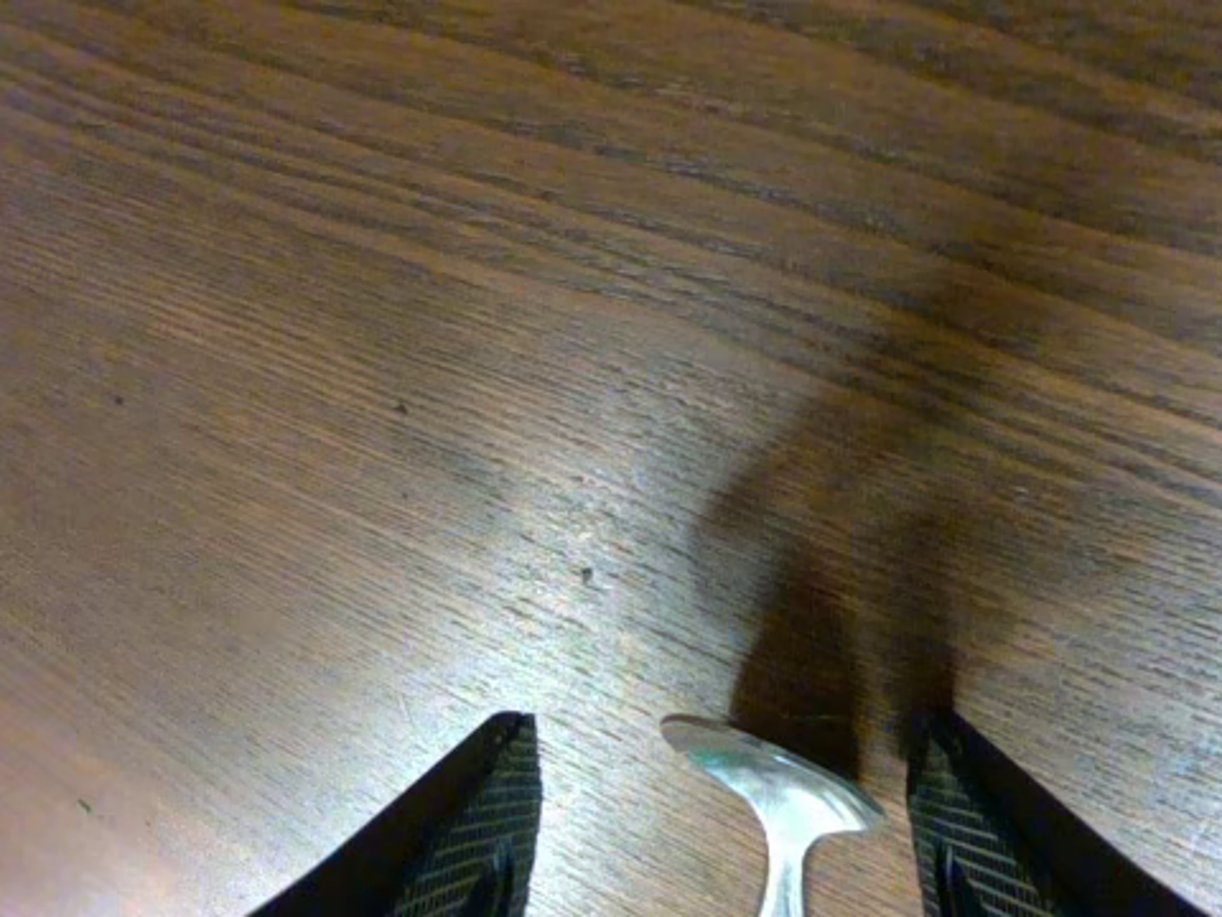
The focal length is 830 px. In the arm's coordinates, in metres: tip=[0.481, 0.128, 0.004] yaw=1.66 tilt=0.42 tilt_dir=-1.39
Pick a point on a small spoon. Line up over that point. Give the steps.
Small spoon: pixel (810, 803)
Spot straight below the gripper: (764, 680)
Offset right in the picture ≈ 0.009 m
Offset up in the picture ≈ -0.015 m
Picture right, in the arm's axes = (cos(yaw), sin(yaw)) = (cos(1.66), sin(1.66)) = (-0.089, 0.996)
Picture up, in the arm's axes = (-sin(yaw), cos(yaw)) = (-0.996, -0.089)
Move = offset right · picture right + offset up · picture up = 0.009 · (-0.089, 0.996) + (-0.015) · (-0.996, -0.089) = (0.014, 0.010) m
Goal = tip + move = (0.481, 0.128) + (0.014, 0.010) = (0.495, 0.138) m
Distance to move = √(0.014² + 0.010²) = 0.017 m
Lined up already (within 0.02 m)? 0.017 < 0.02, so yes
